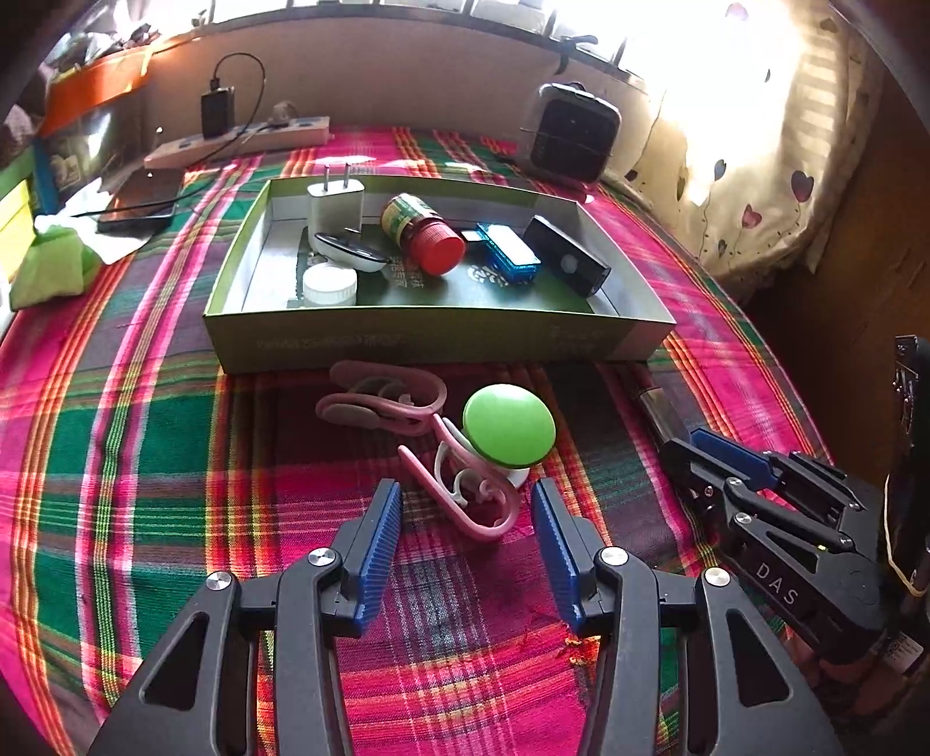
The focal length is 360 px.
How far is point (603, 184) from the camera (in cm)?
47.5
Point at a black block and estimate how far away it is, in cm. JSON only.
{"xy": [567, 256], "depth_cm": 22.3}
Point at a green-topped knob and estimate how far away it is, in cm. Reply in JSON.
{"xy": [508, 424], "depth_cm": 12.1}
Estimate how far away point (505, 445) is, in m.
0.116
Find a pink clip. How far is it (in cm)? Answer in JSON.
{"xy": [465, 495], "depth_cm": 12.3}
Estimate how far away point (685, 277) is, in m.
0.324
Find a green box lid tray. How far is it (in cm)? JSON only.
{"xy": [430, 341], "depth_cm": 15.2}
